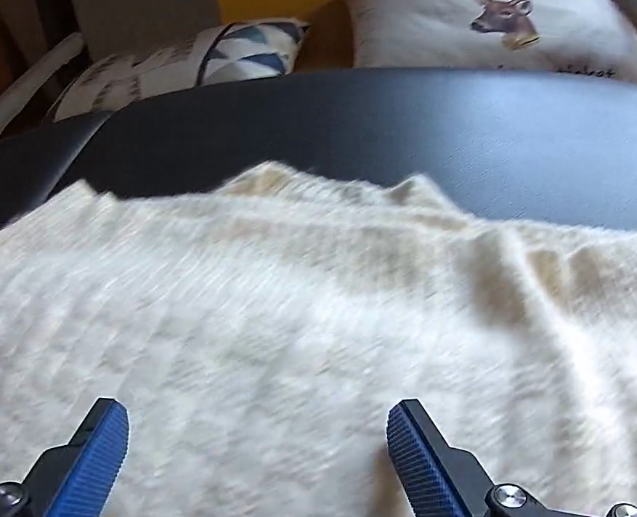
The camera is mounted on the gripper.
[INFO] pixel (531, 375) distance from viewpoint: 5.4 inches
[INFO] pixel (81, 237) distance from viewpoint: 9.1 inches
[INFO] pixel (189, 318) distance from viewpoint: 6.9 inches
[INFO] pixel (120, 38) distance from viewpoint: 34.4 inches
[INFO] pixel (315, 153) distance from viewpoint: 11.7 inches
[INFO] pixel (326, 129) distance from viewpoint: 12.4 inches
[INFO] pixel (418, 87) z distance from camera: 13.1 inches
